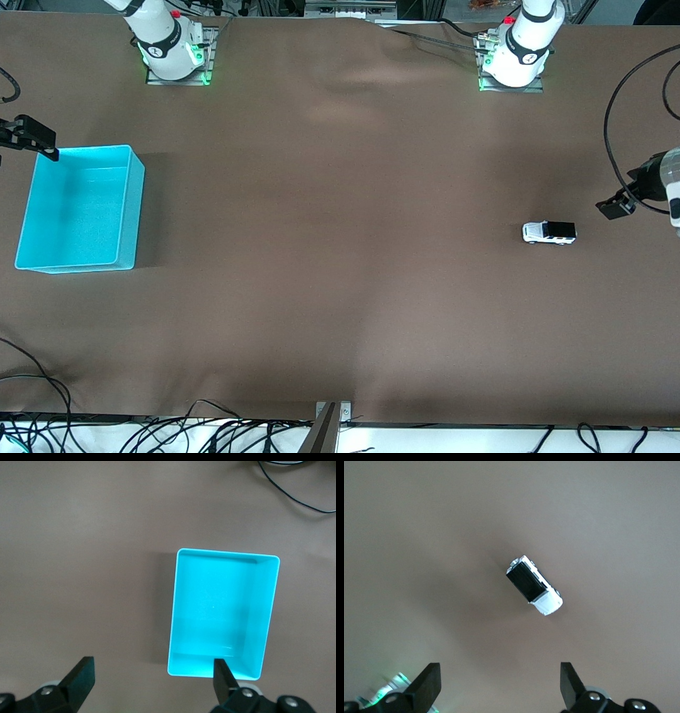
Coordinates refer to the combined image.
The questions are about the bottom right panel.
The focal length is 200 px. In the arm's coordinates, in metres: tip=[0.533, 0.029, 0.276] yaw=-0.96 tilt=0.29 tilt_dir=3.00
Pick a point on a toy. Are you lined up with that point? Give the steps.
Toy: pixel (534, 585)
Going straight down, the gripper lands at: (531, 586)
Gap right in the image ≈ 0.005 m
Gap up in the image ≈ 0.002 m
Image right, in the arm's axes = (cos(yaw), sin(yaw)) = (cos(-0.96), sin(-0.96)) = (0.574, -0.819)
Image up, in the arm's axes = (-sin(yaw), cos(yaw)) = (0.819, 0.574)
Move = gap right × image right + gap up × image up = 0.005 × (0.574, -0.819) + 0.002 × (0.819, 0.574) = (0.005, -0.003) m
New position = tip + move = (0.533, 0.029) + (0.005, -0.003) = (0.538, 0.026) m
Distance to move = √(0.005² + (-0.003)²) = 0.006 m
Lined up (within 0.02 m)? 0.006 < 0.02, so yes
